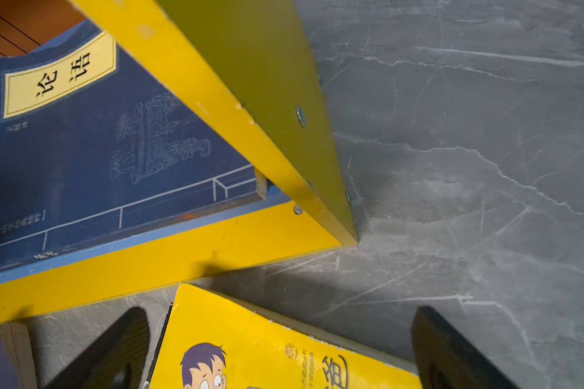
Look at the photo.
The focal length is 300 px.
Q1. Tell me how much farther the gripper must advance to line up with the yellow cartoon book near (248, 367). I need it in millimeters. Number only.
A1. 63

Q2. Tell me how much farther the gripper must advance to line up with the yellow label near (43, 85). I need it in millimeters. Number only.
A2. 130

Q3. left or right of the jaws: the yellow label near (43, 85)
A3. left

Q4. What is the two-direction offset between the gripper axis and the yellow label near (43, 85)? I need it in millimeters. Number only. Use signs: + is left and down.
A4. (149, -36)

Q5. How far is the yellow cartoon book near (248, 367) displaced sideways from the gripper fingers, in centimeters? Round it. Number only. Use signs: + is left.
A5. 2

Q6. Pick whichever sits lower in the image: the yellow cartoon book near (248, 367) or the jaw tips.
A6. the yellow cartoon book near (248, 367)

